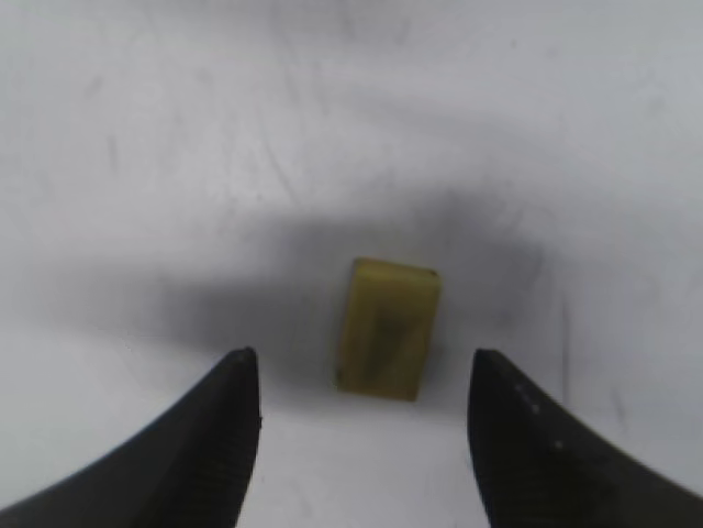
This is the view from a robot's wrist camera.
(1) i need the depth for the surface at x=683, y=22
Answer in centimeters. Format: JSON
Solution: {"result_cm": 12.3}
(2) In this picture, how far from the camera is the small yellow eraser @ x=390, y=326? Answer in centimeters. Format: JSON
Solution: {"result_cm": 12.9}
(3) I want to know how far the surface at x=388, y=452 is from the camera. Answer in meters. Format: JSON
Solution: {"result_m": 0.149}
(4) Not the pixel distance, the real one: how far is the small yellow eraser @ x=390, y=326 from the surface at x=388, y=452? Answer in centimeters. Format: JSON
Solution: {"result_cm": 4.3}
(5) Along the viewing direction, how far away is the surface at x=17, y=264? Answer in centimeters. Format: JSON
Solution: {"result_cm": 13.5}
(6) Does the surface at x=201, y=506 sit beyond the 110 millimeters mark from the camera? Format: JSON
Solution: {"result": false}
